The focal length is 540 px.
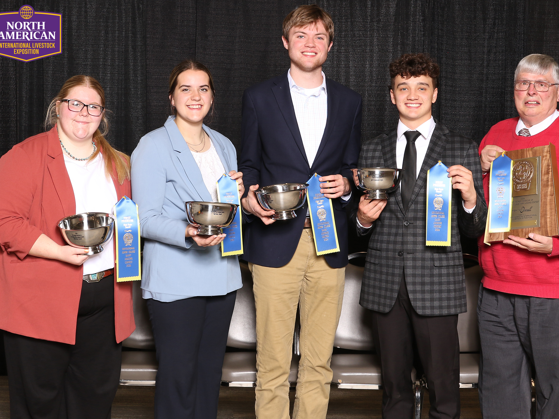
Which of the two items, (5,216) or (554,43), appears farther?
(554,43)

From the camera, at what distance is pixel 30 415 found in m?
1.99

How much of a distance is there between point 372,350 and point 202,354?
44.7 inches

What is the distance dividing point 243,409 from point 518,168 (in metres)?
2.06

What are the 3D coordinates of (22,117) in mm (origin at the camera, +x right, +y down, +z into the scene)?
(-1666, -597, 3555)

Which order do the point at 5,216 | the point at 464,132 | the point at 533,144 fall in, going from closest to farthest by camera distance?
1. the point at 5,216
2. the point at 533,144
3. the point at 464,132

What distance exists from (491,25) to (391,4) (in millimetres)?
652

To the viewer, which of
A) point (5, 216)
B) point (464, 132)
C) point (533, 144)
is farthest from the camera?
point (464, 132)

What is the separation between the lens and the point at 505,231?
7.20 ft

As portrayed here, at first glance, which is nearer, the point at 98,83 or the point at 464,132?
the point at 98,83

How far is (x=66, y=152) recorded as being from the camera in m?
2.04

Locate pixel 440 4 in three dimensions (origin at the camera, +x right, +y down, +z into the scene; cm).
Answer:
(103, -130, 336)

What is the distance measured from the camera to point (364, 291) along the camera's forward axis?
7.64 feet

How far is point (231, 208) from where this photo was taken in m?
1.98

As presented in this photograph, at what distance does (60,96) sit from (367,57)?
1.99 m

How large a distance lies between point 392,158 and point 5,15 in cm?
284

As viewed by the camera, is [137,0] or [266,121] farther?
[137,0]

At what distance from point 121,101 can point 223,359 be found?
6.11ft

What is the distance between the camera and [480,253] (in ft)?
7.98

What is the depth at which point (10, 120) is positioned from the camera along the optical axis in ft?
11.9

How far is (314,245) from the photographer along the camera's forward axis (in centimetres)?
229

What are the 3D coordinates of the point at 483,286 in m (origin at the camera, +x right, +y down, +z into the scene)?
(0.95, 0.36, 2.47)

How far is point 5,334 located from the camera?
1.97 meters
